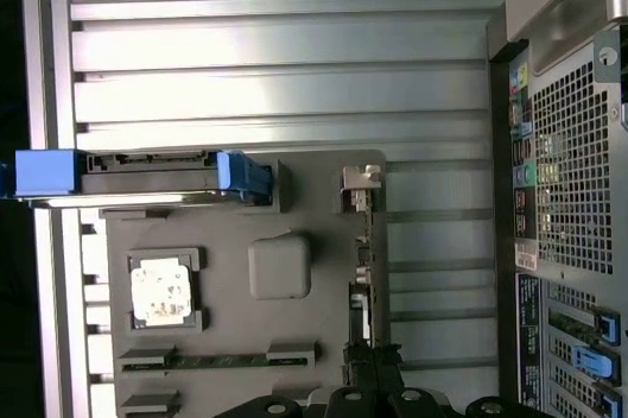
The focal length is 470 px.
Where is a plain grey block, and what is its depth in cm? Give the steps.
Pixel: (278, 265)
Edge pixels: (248, 267), (310, 267)
Size in pixels = 310 - 248 = 62 px
Real size ≈ 3.0 cm
Depth = focal length * real size / size in pixels = 470 * 3.0 / 62 = 22.7 cm
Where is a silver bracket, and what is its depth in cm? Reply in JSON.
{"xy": [360, 183], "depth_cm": 24.7}
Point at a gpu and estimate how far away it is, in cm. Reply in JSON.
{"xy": [362, 274], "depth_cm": 29.7}
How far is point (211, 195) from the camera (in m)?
0.221
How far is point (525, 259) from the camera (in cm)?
33.9
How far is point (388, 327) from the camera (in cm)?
37.1
